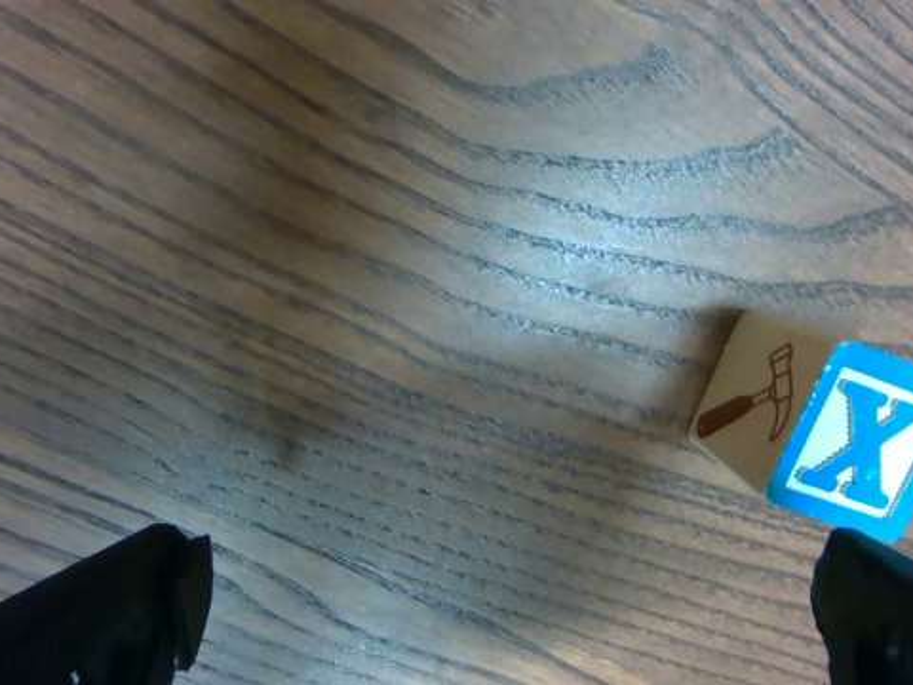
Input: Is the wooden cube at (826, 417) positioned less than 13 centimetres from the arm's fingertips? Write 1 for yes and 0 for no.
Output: 1
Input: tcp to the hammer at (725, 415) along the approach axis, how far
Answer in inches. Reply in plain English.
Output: Moving straight along its axis, the tool tip reaches the level of the hammer at (725, 415) after 1.3 inches.
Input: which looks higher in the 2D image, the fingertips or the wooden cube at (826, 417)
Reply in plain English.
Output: In the 2D image, the wooden cube at (826, 417) appears higher than the fingertips.
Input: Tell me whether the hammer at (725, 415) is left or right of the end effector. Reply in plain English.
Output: The hammer at (725, 415) is positioned to the gripper's right.
